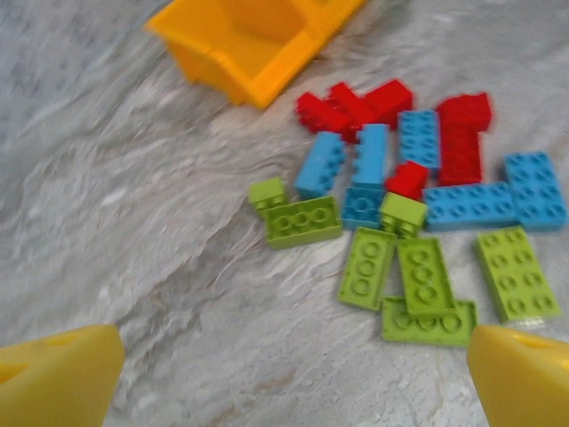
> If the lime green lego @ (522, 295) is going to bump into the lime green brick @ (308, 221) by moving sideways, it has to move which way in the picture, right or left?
left
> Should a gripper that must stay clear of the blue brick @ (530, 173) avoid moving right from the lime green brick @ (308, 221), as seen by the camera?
yes
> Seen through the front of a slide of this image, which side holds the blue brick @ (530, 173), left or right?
right
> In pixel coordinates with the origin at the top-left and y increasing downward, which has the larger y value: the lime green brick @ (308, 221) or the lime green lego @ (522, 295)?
the lime green lego
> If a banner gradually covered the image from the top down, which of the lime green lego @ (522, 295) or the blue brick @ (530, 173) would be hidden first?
the blue brick
